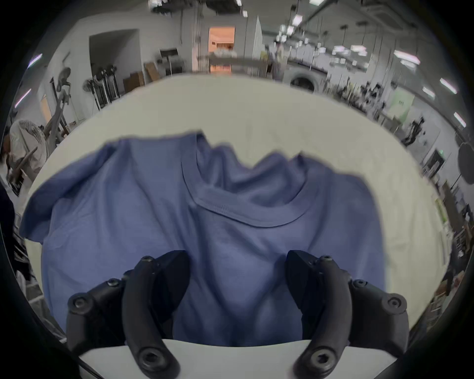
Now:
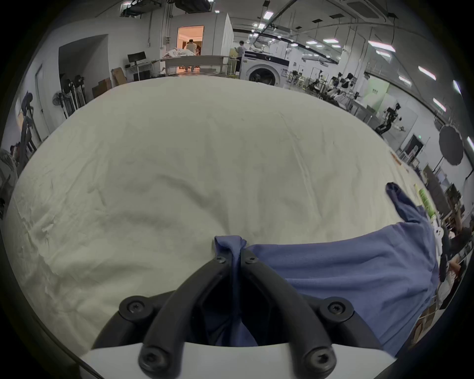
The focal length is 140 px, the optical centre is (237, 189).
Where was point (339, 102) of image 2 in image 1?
[367, 111]
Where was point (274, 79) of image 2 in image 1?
[312, 87]
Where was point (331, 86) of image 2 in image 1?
[359, 95]
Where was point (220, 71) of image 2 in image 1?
[251, 72]
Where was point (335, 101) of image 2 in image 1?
[363, 110]
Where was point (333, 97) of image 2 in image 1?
[361, 106]
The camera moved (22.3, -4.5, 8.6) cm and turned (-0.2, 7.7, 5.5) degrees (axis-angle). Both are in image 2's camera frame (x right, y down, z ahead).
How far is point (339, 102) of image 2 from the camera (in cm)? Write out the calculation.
In image 1: (367, 111)
Lens distortion: too large to triangulate
Estimated depth ≈ 319.5 cm
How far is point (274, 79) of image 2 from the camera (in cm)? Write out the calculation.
In image 1: (312, 87)
Lens distortion: too large to triangulate
Estimated depth ≈ 142.3 cm
